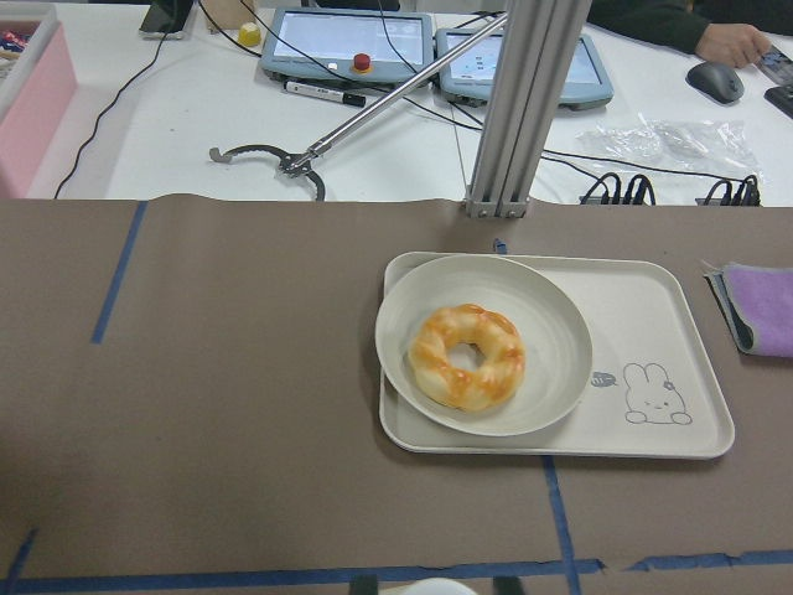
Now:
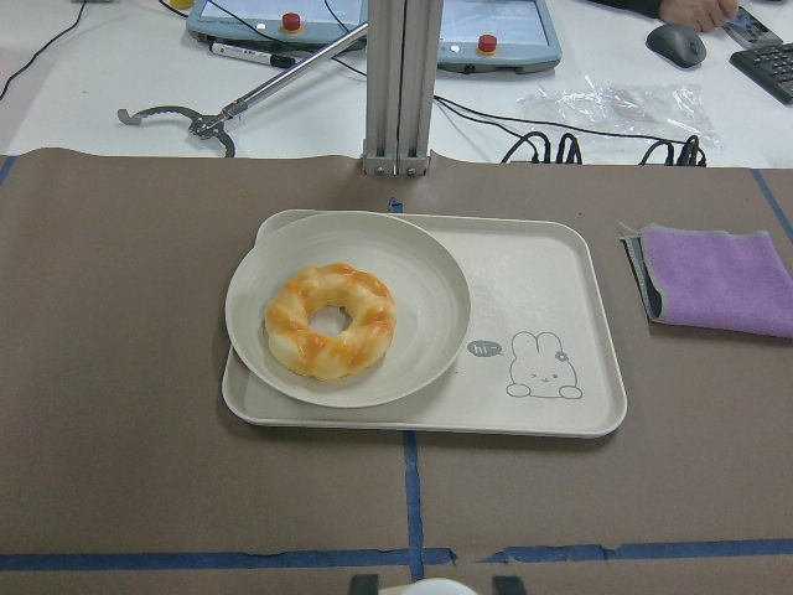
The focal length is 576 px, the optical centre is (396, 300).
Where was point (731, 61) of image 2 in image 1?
[766, 97]
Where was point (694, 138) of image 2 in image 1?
[752, 177]
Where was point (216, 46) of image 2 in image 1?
[290, 85]
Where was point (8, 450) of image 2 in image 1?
[198, 477]
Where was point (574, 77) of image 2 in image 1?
[625, 114]
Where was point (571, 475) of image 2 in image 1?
[692, 493]
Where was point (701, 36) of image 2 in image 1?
[738, 73]
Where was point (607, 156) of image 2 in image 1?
[666, 192]
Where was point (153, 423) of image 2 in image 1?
[322, 450]
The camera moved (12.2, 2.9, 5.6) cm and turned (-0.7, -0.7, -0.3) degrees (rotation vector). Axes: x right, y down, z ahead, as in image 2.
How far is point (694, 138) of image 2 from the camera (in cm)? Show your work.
Same point in image 1: (752, 177)
Lens distortion: small
Without the rotation = (752, 177) rotated by (0.7, 0.7, 0.3) degrees = (763, 171)
Parallax in x = 763 − 694 = 69 px
Pixels from centre = 763 − 396 = 367 px
Depth = (focal length × move right − pixels from centre × move ahead) ÷ parallax = (576 × 12.2 − 367 × 5.6) ÷ 69 = (7027.2 − 2055.2) ÷ 69 = 4972 ÷ 69 = 72.1 cm
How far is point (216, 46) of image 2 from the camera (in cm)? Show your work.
Same point in image 1: (290, 85)
Lens distortion: small
Without the rotation = (290, 85) rotated by (0.7, 0.7, 0.3) degrees = (298, 77)
Parallax in x = 298 − 216 = 82 px
Pixels from centre = 298 − 396 = -98 px
Depth = (focal length × move right − pixels from centre × move ahead) ÷ parallax = (576 × 12.2 − (-98) × 5.6) ÷ 82 = (7027.2 − (-548.8)) ÷ 82 = 7576 ÷ 82 = 92.4 cm
